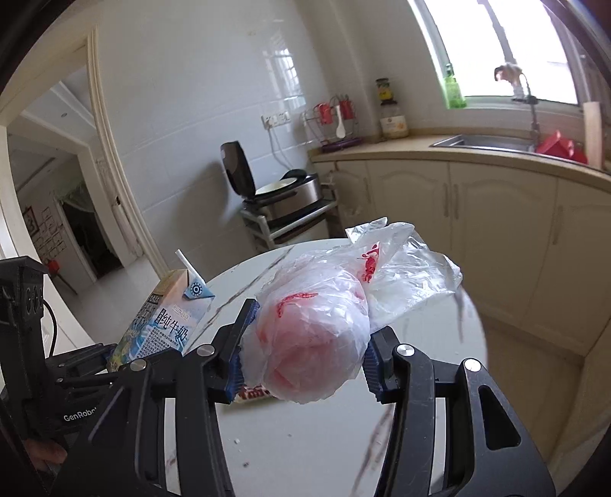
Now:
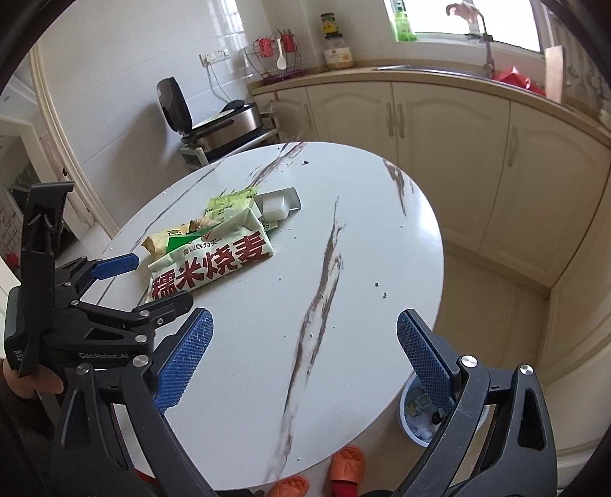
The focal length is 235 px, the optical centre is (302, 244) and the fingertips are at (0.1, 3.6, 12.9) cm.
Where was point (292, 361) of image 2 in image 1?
[361, 461]
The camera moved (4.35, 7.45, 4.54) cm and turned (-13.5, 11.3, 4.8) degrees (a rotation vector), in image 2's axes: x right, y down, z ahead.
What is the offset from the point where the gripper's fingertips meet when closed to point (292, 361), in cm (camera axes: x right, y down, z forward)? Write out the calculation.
Match in image 1: (361, 461)
Lens distortion: too large to triangulate
Depth by eye ≈ 14.6 cm
Right of the camera ≈ -0.7 cm
Down from the camera ≈ 7.9 cm
Offset = (right, down, depth) - fingertips = (-0.7, 7.9, 14.6) - (0.1, 3.6, 12.9) = (-0.8, 4.3, 1.7) cm
Between the fingers? no
